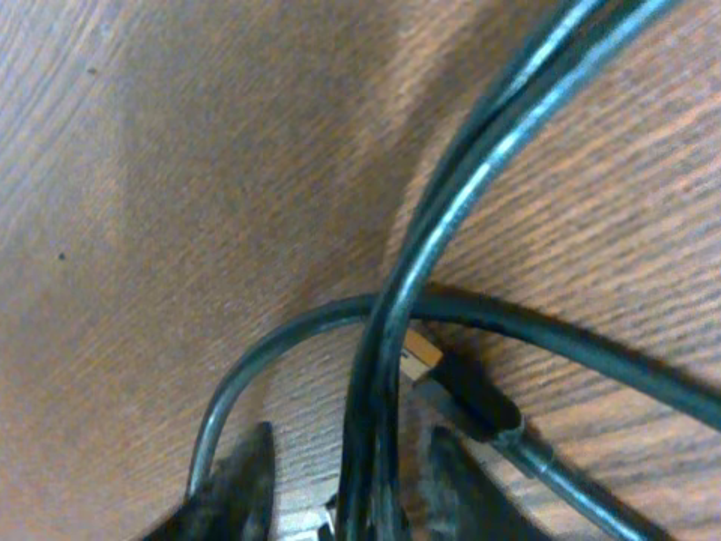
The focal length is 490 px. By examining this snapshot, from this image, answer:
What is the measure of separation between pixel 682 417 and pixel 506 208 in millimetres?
48

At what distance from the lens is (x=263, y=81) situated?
0.114 meters

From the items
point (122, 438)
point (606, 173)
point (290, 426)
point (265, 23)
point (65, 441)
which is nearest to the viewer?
point (606, 173)

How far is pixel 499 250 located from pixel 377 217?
27 mm

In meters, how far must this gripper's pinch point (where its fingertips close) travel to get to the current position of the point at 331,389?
0.029

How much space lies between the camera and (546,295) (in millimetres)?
93

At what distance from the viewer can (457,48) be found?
0.091m

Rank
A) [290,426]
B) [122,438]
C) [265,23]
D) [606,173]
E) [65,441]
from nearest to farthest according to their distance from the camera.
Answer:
[606,173]
[265,23]
[290,426]
[122,438]
[65,441]

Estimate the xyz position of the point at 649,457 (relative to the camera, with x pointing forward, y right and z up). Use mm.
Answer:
(89, 53, -34)

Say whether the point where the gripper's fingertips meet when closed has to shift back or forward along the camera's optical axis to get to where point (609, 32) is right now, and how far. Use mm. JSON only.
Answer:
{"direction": "back", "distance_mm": 21}

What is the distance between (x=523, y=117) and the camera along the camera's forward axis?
0.262ft

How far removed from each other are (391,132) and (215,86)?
0.166ft

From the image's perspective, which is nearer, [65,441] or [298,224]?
[298,224]

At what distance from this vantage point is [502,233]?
0.309 ft

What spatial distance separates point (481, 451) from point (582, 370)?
2.9cm

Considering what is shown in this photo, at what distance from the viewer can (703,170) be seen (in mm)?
77

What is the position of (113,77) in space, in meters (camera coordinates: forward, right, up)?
(0.139, -0.072, 0.056)

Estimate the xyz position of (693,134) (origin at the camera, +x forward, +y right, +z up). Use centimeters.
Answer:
(7.7, 5.2, 2.1)

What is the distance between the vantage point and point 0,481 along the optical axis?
24.1 centimetres

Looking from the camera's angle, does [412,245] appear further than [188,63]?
No

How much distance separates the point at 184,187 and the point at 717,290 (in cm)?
12.3

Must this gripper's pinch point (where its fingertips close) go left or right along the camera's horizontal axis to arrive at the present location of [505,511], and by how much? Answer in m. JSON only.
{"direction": "right", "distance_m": 0.020}

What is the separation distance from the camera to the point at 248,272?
12.9 cm

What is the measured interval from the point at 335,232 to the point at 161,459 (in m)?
0.111

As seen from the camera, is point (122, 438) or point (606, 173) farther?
point (122, 438)

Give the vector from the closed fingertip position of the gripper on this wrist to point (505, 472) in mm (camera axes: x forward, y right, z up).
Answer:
(9, 32, -9)

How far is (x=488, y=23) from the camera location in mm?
88
